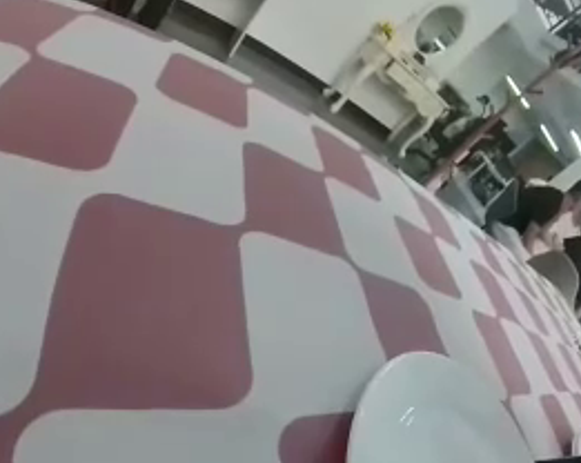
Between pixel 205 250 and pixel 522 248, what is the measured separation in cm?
255.2

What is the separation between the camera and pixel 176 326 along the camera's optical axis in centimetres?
11.4

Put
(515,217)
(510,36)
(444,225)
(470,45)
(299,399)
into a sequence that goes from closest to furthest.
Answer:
(299,399)
(444,225)
(515,217)
(470,45)
(510,36)

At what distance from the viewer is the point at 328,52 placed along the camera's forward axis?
131.22 inches

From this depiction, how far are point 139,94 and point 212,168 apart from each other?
0.07 meters

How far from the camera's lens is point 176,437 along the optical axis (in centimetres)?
8.7

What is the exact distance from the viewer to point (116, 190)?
14.3cm

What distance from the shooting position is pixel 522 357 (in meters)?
0.26

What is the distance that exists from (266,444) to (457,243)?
34.2cm

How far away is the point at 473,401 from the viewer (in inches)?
5.98

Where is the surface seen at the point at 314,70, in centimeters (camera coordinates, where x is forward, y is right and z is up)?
(345.1, 17.9, 161.5)

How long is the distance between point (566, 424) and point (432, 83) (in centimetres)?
391.2

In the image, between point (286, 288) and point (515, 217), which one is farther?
point (515, 217)

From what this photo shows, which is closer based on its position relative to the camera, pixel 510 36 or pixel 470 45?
pixel 470 45

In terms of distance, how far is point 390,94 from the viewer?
3682mm

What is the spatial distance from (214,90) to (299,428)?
235 millimetres

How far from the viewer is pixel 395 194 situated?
337 millimetres

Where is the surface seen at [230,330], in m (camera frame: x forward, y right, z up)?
(0.124, -0.023, -0.035)

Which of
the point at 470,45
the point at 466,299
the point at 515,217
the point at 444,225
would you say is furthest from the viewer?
the point at 470,45

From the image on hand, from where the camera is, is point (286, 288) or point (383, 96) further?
point (383, 96)

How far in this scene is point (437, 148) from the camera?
4.17 m

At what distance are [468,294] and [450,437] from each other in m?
0.18

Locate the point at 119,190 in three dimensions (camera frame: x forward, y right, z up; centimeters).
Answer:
(14.4, -7.0, 1.9)
